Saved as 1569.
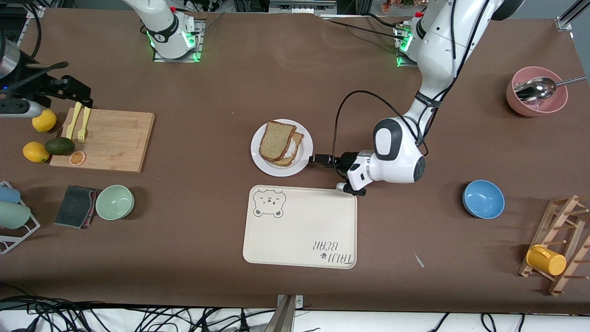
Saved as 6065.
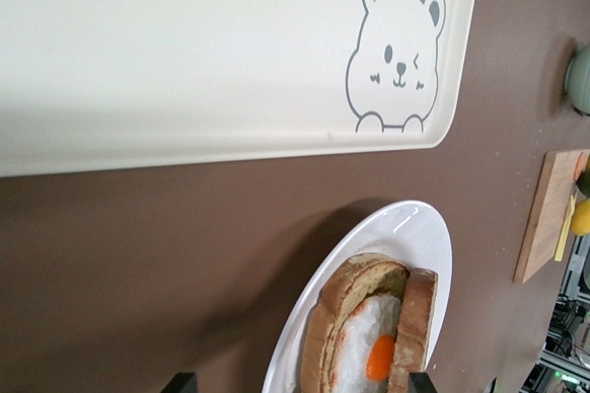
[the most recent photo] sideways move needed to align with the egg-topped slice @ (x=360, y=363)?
right 32 mm
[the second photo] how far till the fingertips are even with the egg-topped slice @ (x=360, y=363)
about 93 mm
